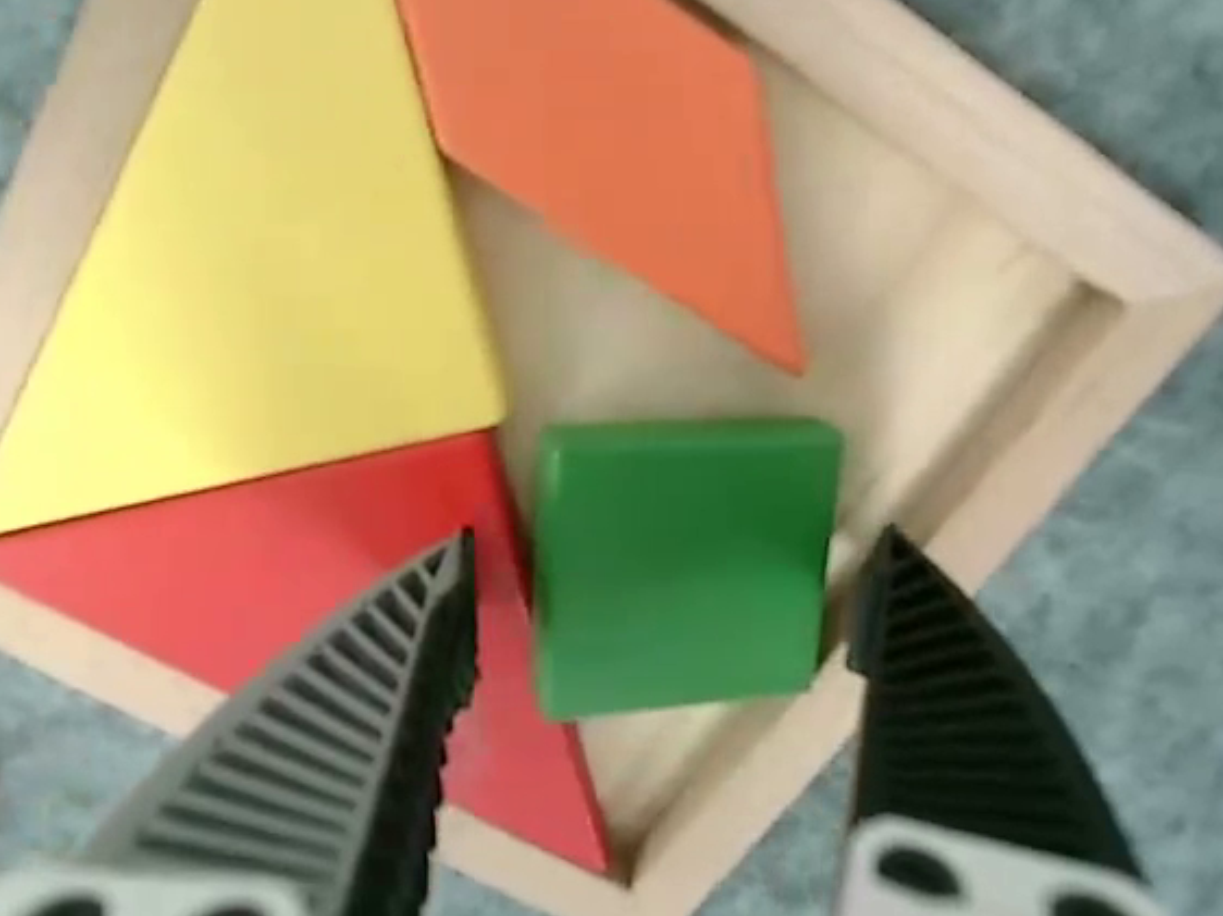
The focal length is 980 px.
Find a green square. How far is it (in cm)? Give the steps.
Location: (684, 560)
Edge pixels: (534, 572), (825, 566)
Size in pixels = sqrt((825 - 534)^2 + (572 - 566)^2) = 291 px
Real size: about 3.6 cm
Depth = focal length * real size / size in pixels = 980 * 3.6 / 291 = 12.1 cm
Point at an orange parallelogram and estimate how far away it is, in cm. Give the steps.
Location: (601, 129)
Edge pixels: (539, 213), (682, 8)
Size in pixels = sqrt((682 - 539)^2 + (213 - 8)^2) = 250 px
Real size: about 2.5 cm
Depth = focal length * real size / size in pixels = 980 * 2.5 / 250 = 9.8 cm
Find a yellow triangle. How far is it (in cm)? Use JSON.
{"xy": [273, 281], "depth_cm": 11.0}
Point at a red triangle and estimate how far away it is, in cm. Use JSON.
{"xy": [273, 588], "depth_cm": 12.3}
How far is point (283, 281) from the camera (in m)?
0.11
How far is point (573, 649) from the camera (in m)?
0.12
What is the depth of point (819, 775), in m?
0.14
